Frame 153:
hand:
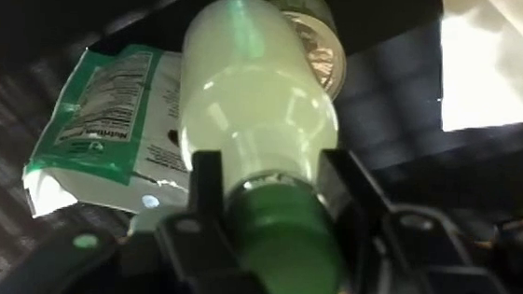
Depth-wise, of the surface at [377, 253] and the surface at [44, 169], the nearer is the surface at [377, 253].
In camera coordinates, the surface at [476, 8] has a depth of 51.0 cm.
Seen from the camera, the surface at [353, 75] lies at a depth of 54.0 cm.
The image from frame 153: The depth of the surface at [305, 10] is 45.4 cm.
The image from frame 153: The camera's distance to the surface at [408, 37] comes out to 52.3 cm.
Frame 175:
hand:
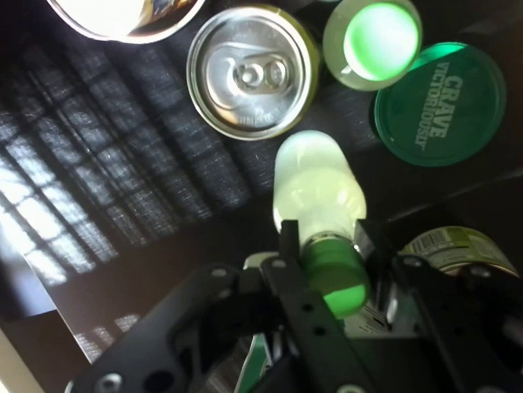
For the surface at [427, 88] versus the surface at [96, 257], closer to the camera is the surface at [427, 88].
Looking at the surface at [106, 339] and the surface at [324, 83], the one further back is the surface at [106, 339].
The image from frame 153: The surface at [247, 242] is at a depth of 14.7 cm.
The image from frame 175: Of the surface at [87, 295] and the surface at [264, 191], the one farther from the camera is the surface at [87, 295].
